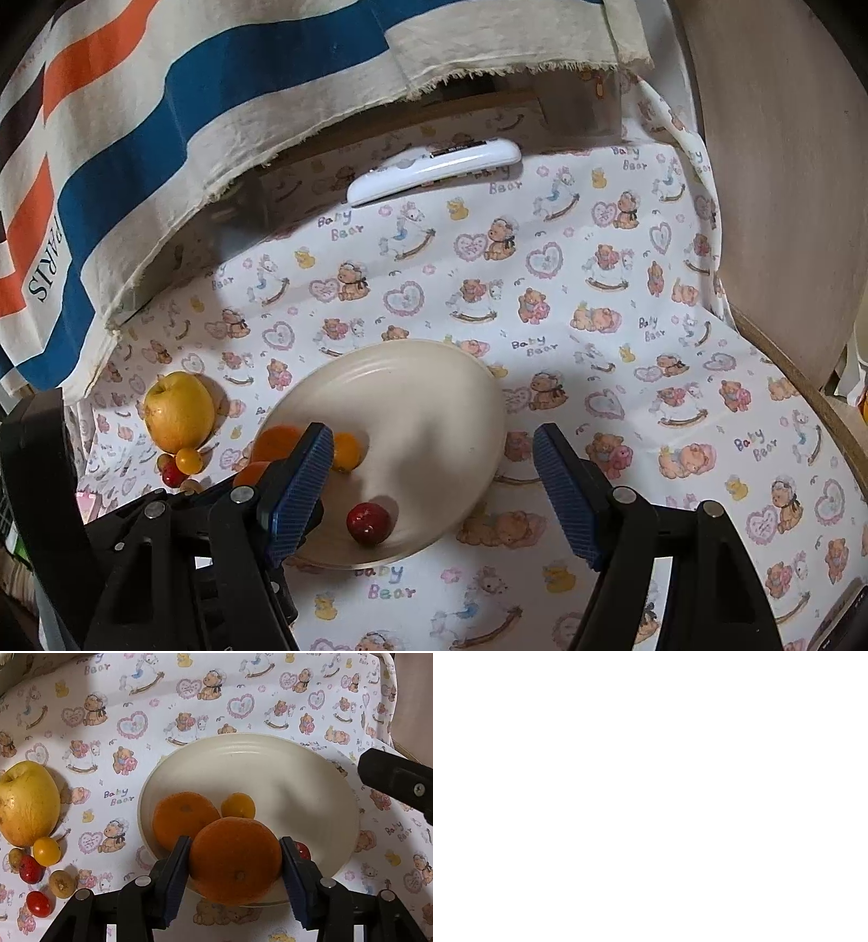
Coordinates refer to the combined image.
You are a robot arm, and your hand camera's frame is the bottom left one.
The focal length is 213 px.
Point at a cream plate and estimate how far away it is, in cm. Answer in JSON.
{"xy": [269, 762], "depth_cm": 24.1}
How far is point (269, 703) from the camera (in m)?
0.264
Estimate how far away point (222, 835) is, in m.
0.098
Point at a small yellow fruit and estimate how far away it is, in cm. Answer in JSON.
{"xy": [238, 805], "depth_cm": 16.6}
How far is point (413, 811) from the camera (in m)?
0.210
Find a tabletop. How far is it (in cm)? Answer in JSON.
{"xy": [234, 692], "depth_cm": 23.8}
